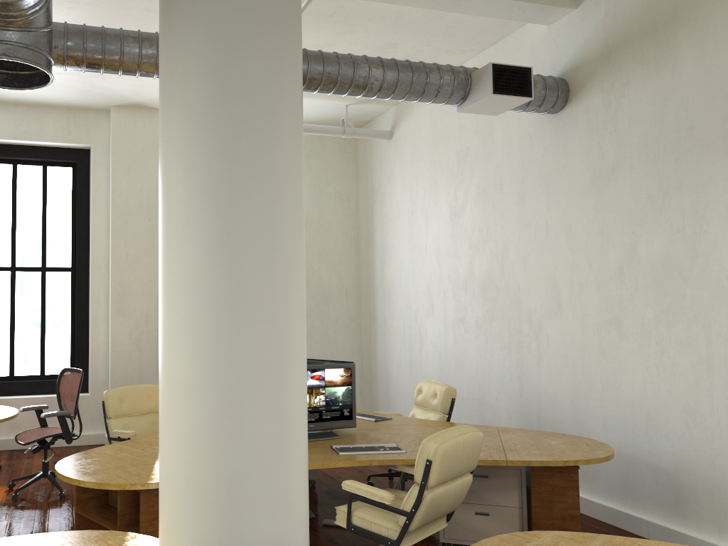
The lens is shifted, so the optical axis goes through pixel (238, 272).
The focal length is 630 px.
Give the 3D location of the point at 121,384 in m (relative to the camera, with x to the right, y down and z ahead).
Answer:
(-1.50, 1.44, 8.14)

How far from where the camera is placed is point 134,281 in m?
8.26

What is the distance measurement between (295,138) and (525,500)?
11.2 ft

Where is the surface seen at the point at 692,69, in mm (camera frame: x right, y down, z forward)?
(3193, -1432, 4433)

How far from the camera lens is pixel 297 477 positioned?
2.06m

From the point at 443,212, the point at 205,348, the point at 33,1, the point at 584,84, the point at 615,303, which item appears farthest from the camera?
the point at 443,212

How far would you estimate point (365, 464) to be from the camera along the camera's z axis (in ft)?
13.4

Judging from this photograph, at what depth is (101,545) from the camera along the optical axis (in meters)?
2.63

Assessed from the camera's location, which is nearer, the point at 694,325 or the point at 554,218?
the point at 694,325

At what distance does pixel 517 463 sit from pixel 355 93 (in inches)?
118

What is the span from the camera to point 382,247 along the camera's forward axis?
28.6ft

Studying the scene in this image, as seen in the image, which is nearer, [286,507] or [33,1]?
[286,507]

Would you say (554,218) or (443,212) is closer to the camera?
(554,218)

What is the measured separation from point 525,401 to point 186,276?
506cm

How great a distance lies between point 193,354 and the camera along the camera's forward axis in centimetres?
201

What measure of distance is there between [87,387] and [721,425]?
22.1ft

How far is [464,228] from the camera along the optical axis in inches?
273

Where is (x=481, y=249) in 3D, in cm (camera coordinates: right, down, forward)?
(257, -25, 665)

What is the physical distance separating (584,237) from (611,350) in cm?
97

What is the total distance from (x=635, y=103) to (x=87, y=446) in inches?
272

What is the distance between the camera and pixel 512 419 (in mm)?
6165

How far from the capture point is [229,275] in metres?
2.00

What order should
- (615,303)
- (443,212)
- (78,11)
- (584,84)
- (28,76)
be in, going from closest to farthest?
1. (28,76)
2. (615,303)
3. (584,84)
4. (78,11)
5. (443,212)
